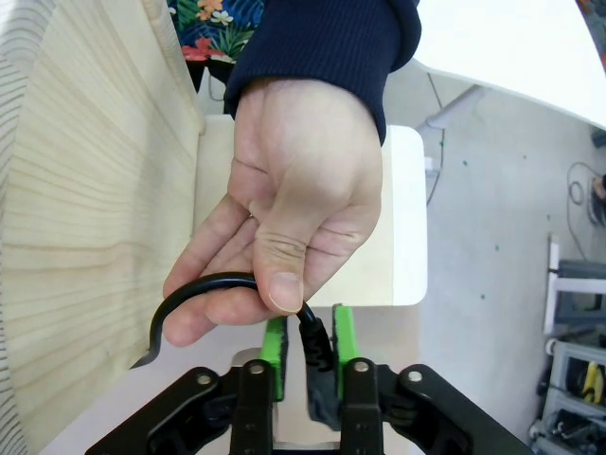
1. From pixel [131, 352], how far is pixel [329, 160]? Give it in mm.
Approx. 140 millimetres
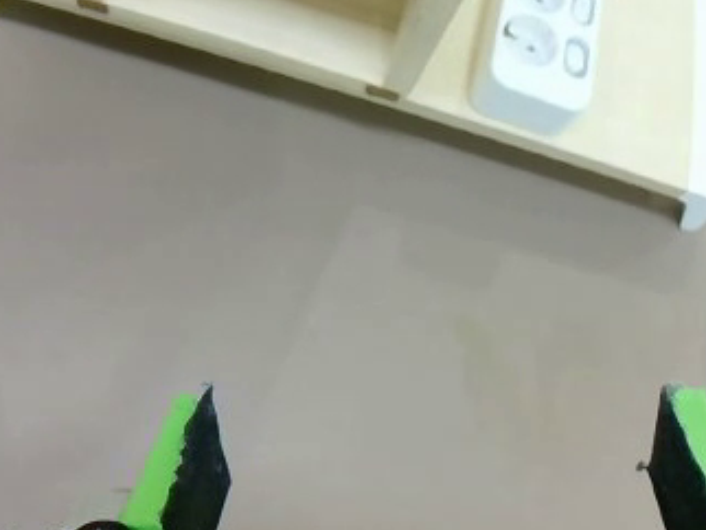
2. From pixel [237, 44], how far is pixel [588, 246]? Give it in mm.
Approx. 279 millimetres
